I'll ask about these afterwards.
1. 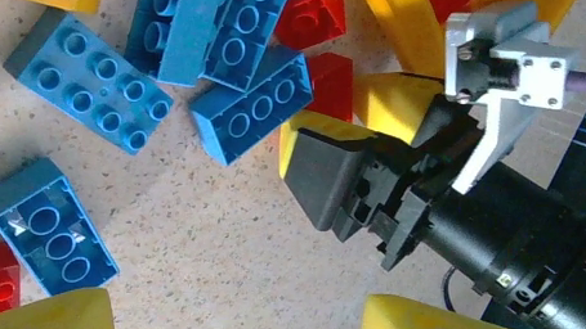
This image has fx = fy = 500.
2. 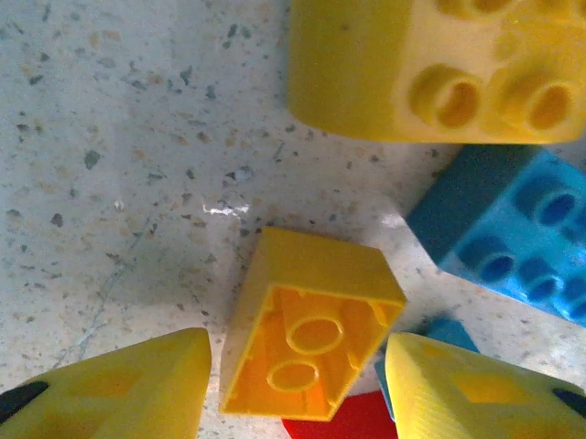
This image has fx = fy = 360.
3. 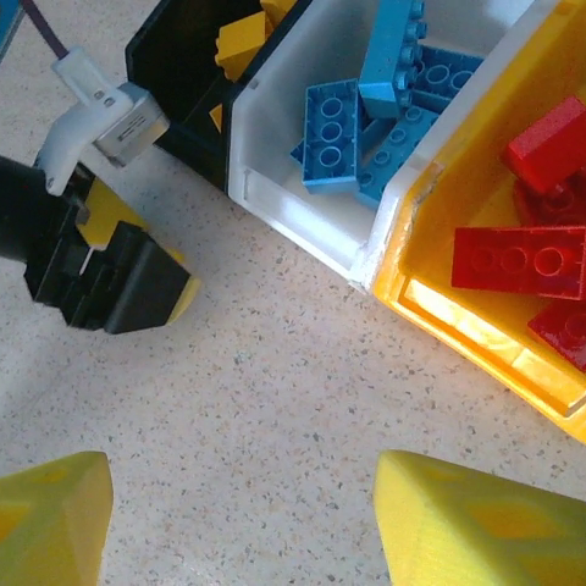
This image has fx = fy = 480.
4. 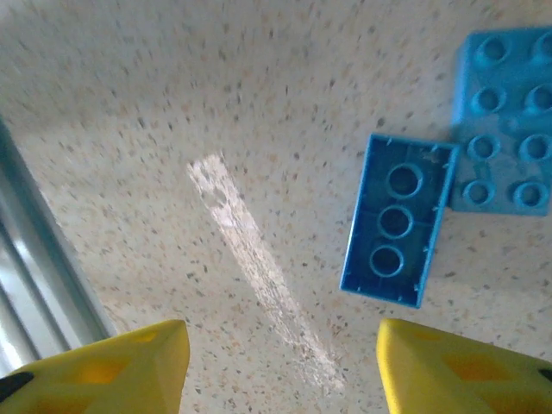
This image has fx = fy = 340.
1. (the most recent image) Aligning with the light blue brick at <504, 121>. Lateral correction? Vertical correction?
right by 7.7 cm, then up by 4.9 cm
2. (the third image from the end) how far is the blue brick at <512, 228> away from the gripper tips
5.8 cm
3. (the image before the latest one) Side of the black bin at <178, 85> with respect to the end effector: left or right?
left
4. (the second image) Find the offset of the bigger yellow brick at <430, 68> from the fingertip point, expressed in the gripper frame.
right by 2.0 cm, then up by 6.9 cm, then back by 0.8 cm
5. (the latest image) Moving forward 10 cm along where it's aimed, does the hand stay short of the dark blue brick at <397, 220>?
nope
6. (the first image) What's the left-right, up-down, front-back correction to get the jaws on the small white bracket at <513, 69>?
right by 10.7 cm, then up by 0.7 cm, then forward by 11.9 cm
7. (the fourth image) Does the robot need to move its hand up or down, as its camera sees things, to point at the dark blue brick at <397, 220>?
up
